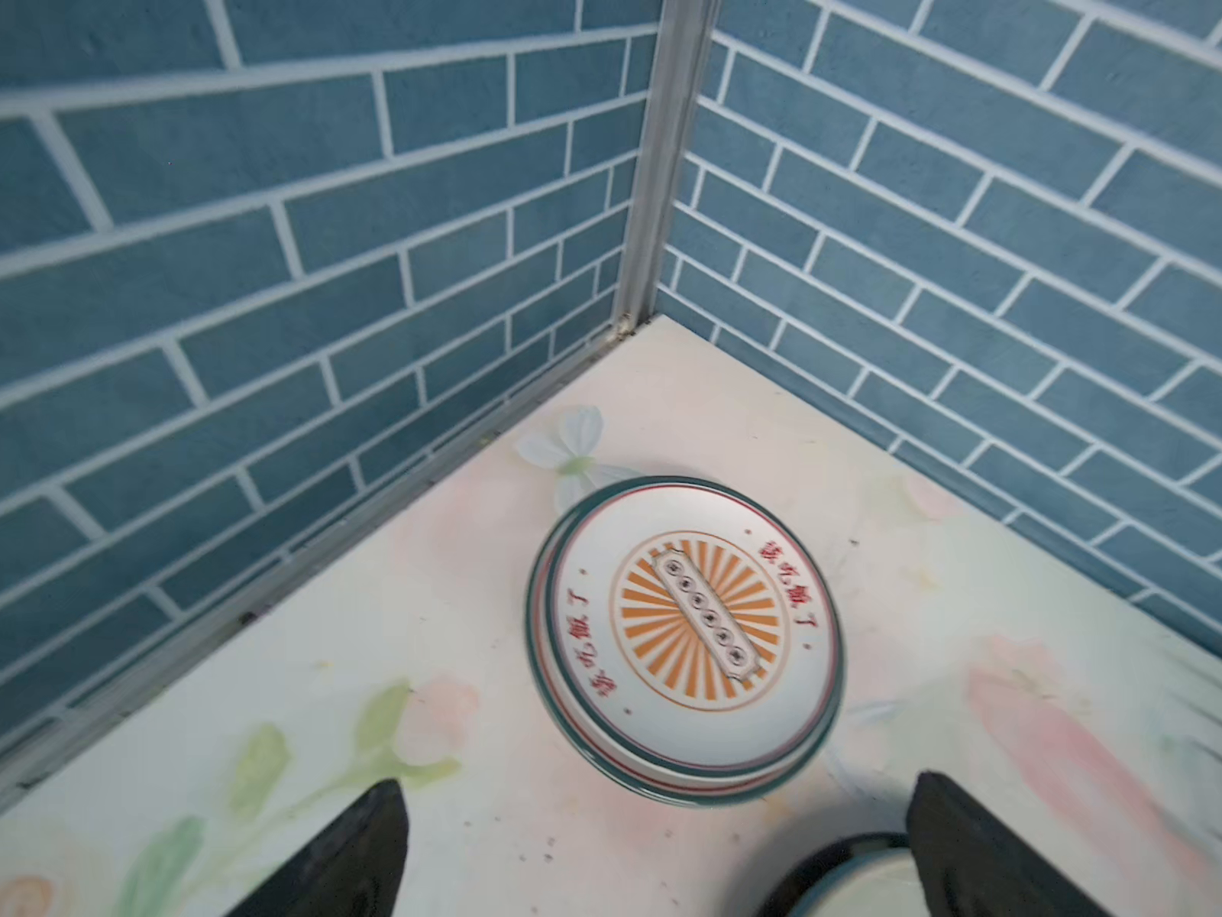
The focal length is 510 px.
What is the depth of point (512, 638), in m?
0.31
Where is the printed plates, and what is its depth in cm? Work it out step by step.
Position in the image: (684, 627)
Opposite edges: (685, 479), (685, 804)
Size in pixels = 804 - 479 = 325 px
Physical size ≈ 18.5 cm
Distance = focal length * physical size / size in pixels = 510 * 18.5 / 325 = 29.0 cm
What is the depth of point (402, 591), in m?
0.31
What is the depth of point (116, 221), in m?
0.21
